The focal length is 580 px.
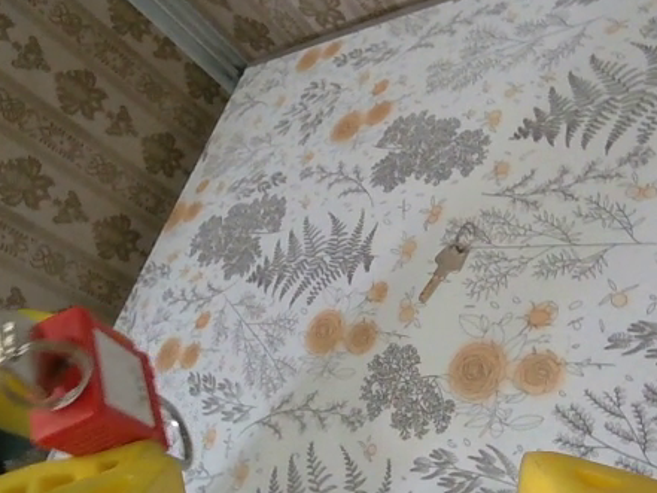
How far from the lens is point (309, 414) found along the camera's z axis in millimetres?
450

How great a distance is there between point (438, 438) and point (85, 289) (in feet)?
1.886

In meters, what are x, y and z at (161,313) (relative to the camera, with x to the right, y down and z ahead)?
(-0.191, 0.077, 0.668)

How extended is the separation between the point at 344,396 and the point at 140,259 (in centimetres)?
49.8

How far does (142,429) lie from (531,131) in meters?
0.378

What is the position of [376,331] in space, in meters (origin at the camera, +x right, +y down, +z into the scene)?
(0.037, 0.066, 0.450)

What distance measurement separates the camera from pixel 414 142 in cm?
53.5

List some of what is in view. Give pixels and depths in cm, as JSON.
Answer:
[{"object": "padlock", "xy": [91, 380], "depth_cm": 16.4}]

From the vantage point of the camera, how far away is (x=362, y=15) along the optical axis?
2.452 feet

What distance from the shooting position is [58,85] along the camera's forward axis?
2.489 feet

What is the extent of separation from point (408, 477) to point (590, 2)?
0.407m

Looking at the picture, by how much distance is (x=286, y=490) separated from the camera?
42.6 centimetres

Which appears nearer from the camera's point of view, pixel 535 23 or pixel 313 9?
pixel 535 23

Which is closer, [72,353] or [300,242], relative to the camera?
[72,353]

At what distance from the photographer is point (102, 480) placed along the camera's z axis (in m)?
0.082

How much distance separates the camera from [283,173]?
651mm

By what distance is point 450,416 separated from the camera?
1.222 feet

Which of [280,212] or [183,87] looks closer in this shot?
[280,212]
